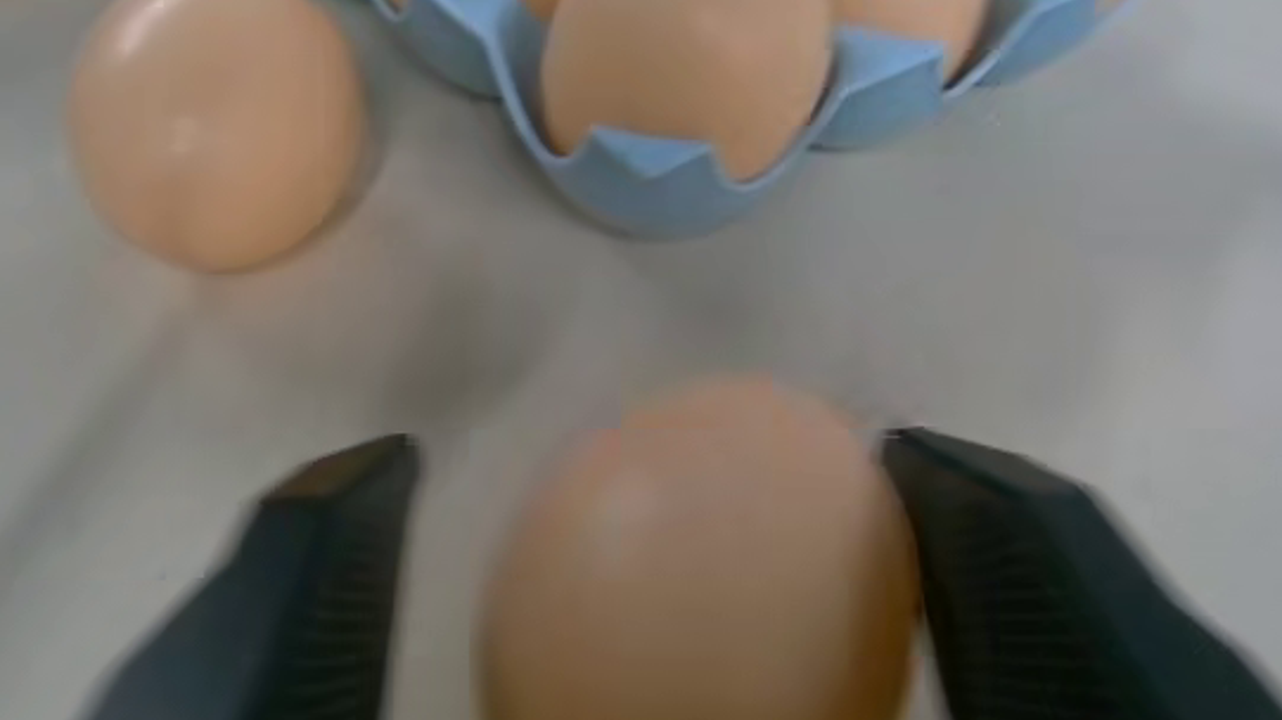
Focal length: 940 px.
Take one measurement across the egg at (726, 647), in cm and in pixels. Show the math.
Physical size ≈ 3.9 cm
Edge pixels: (503, 556), (900, 719)
Apparent size = √((900 − 503)² + (719 − 556)²) = 429 px
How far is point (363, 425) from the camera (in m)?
0.129
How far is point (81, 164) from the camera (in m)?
0.122
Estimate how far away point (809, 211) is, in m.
0.155
